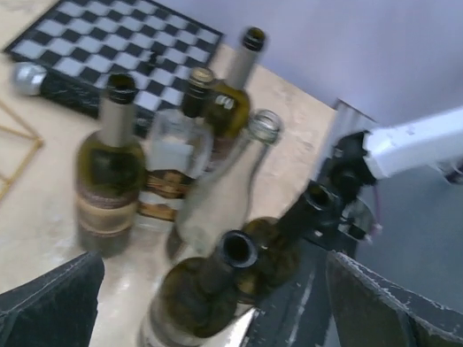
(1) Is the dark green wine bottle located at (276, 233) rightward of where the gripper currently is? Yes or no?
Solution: yes
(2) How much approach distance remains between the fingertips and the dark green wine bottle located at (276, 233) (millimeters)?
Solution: 136
